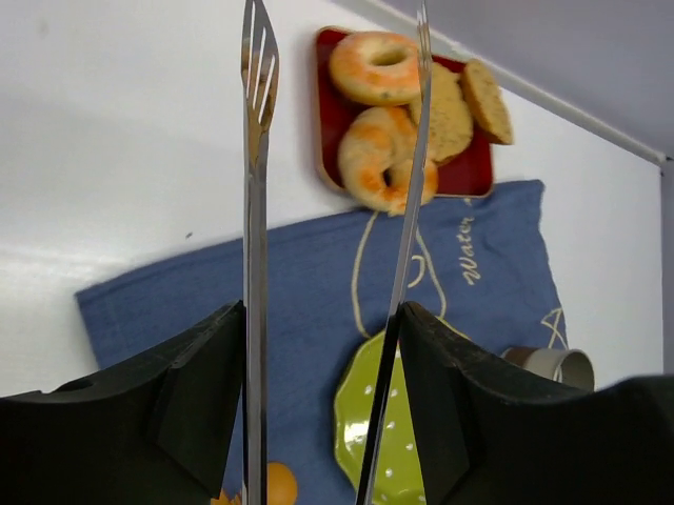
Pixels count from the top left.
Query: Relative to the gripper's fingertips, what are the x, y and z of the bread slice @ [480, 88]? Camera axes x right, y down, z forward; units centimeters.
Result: (16.9, -21.3, 32.4)
